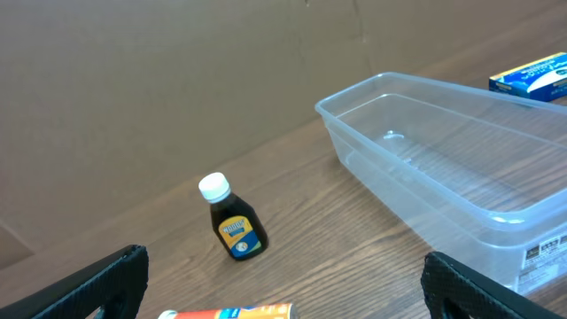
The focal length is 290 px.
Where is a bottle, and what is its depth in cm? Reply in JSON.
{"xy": [236, 225], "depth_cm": 32.3}
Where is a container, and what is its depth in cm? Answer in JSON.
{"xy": [452, 147], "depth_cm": 36.6}
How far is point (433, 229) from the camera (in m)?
0.26
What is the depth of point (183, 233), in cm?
44.9
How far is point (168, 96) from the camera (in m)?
0.54
